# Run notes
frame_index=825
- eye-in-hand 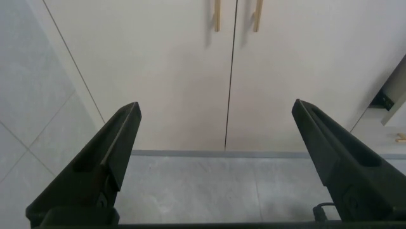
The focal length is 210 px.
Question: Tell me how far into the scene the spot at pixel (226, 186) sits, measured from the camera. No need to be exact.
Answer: roughly 0.70 meters

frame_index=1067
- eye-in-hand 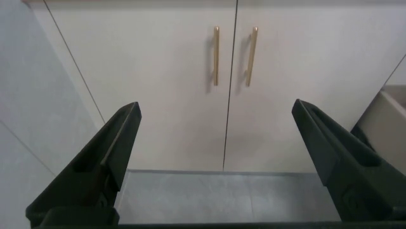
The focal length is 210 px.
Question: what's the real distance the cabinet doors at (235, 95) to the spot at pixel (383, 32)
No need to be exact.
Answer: roughly 0.32 meters

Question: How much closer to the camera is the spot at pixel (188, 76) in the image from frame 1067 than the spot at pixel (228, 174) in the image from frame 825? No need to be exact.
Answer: 0.25 meters

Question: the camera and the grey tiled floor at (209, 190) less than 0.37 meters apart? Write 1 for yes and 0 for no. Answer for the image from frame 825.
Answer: 0

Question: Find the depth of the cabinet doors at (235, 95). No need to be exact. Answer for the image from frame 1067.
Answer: roughly 0.52 meters

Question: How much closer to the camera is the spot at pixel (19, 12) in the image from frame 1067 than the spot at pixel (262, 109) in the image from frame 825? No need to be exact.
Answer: 0.18 meters

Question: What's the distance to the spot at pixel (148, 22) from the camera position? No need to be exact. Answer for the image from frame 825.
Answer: roughly 0.40 meters

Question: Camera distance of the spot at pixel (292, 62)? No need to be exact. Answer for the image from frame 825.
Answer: roughly 0.45 meters

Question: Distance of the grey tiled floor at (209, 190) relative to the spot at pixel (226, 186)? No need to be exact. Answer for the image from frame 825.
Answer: roughly 0.06 meters

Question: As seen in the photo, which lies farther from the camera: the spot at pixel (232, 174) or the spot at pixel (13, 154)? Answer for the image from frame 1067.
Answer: the spot at pixel (232, 174)

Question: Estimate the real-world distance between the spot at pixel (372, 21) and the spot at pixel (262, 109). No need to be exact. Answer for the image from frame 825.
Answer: roughly 0.28 meters

